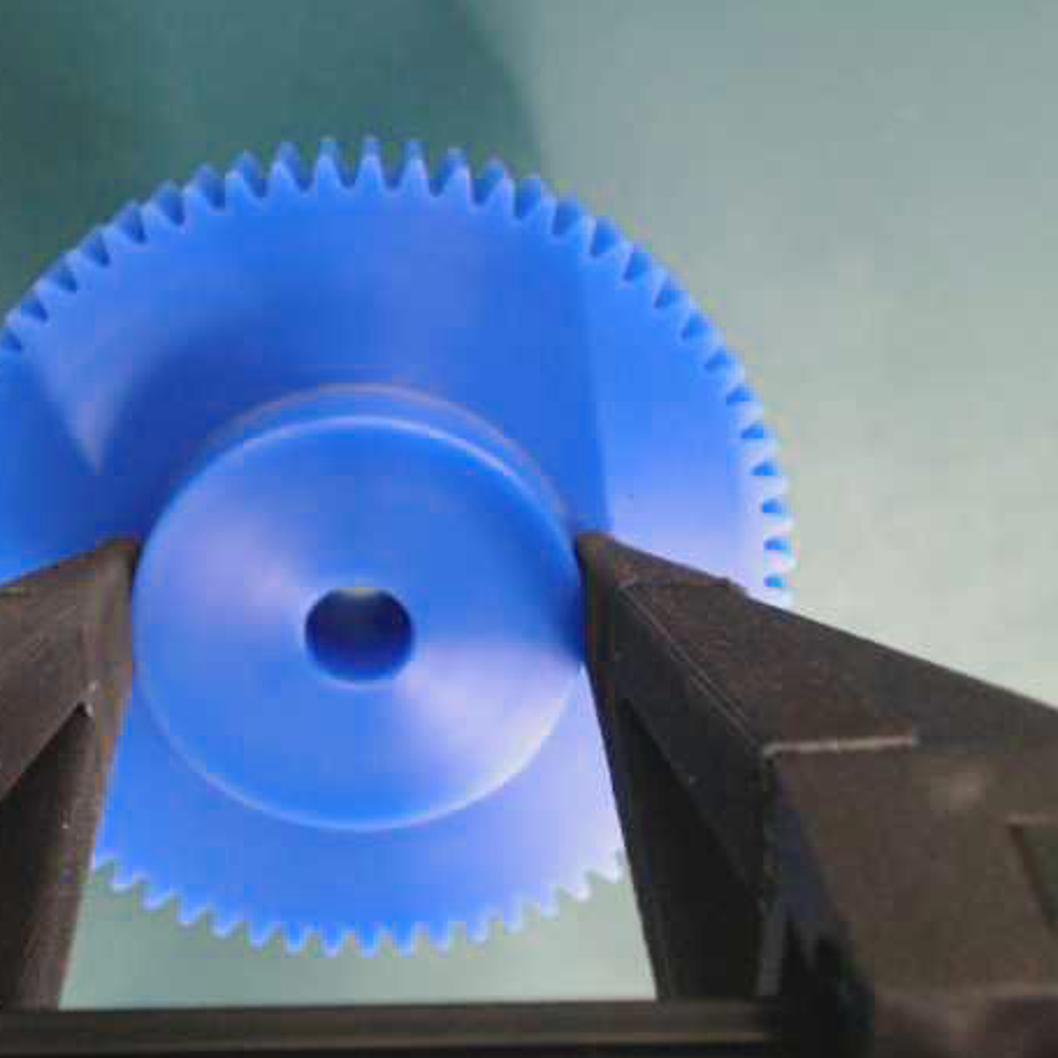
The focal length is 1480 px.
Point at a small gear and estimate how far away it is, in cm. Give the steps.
Position in the image: (319, 773)
Endpoints: (154, 198), (586, 877)
Size in pixels = sqrt((586 - 154)^2 + (877 - 198)^2) = 805 px
Actual size: about 9.4 cm
Depth = focal length * actual size / size in pixels = 1480 * 9.4 / 805 = 17.3 cm
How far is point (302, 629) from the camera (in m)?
0.159
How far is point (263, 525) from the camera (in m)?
0.155
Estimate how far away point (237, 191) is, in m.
0.161
